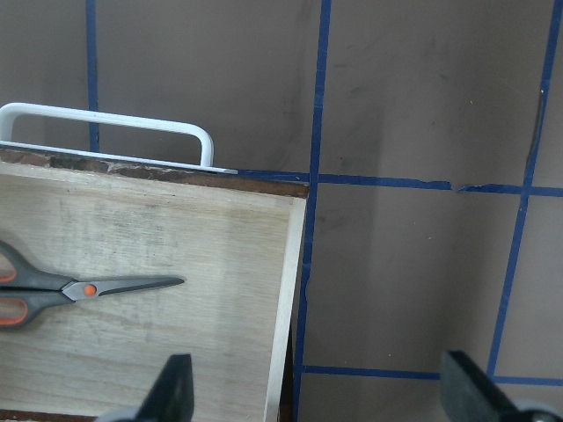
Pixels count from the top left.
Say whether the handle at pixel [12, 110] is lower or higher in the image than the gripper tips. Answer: higher
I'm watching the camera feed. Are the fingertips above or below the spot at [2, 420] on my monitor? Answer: above
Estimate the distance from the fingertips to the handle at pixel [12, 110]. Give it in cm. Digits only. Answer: 28.4
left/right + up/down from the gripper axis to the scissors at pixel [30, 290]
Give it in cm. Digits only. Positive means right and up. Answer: [-22.4, -2.4]
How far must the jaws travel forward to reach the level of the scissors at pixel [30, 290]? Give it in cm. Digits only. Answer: 17.8
